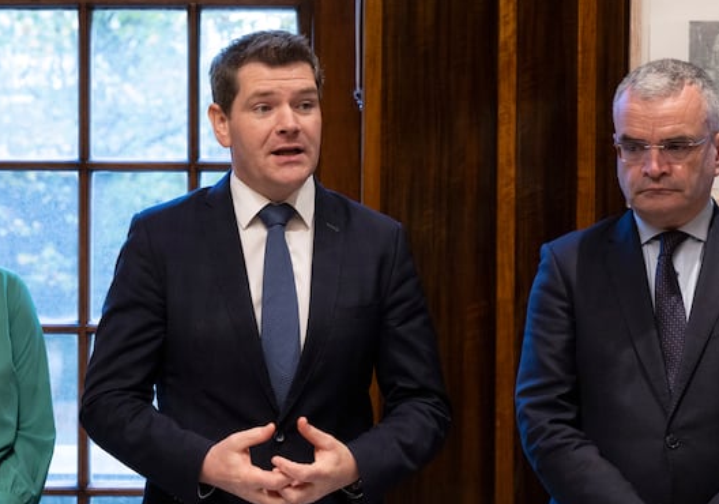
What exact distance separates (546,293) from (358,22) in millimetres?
1021

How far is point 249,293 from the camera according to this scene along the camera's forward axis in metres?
2.27

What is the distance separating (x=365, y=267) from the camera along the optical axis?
7.62 ft

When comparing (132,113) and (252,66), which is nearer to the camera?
(252,66)

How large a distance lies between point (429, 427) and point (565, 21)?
3.99 ft

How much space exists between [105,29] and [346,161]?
2.38 ft

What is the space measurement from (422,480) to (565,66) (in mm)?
1066

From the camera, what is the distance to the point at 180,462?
2.12 meters

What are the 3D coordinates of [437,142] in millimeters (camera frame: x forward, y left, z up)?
(3031, -191, 268)

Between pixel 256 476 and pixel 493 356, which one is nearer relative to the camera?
pixel 256 476

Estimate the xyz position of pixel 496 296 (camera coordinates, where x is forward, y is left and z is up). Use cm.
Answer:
(300, -33, -11)

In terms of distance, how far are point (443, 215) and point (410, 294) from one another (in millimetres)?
707

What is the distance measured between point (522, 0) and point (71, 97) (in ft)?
3.90

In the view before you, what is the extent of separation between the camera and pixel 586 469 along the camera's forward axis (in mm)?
2202

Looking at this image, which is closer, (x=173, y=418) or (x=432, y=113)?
(x=173, y=418)

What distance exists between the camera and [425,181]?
119 inches

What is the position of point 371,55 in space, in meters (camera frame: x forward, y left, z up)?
(3.01, -0.03, 0.48)

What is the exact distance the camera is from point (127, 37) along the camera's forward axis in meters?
3.22

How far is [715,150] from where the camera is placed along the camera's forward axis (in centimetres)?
236

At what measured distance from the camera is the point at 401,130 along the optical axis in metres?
3.03

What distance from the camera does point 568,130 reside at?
3016 mm
